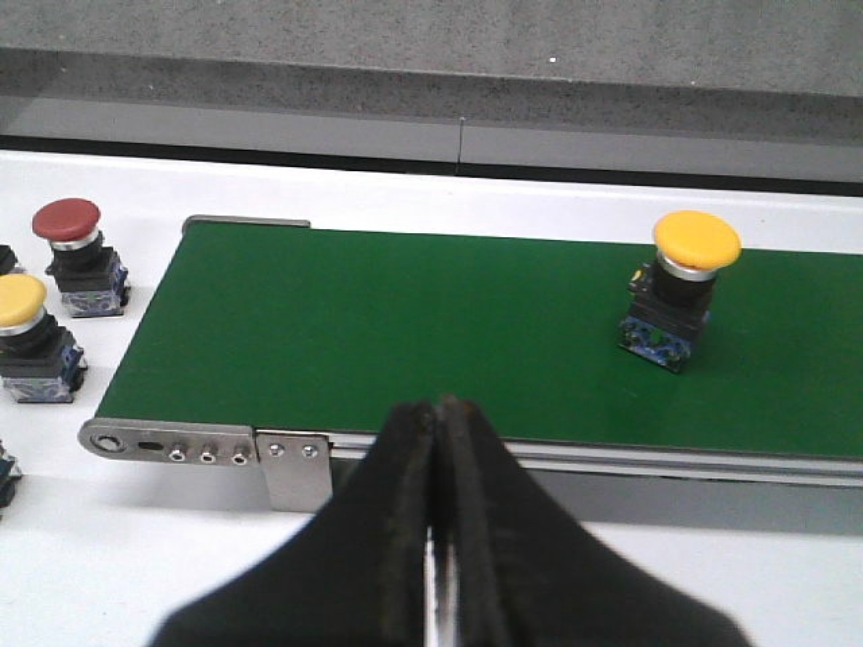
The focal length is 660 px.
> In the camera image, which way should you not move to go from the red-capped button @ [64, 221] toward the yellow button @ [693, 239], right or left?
Left.
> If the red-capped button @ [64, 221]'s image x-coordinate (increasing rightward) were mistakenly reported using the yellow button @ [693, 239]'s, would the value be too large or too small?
Too large.
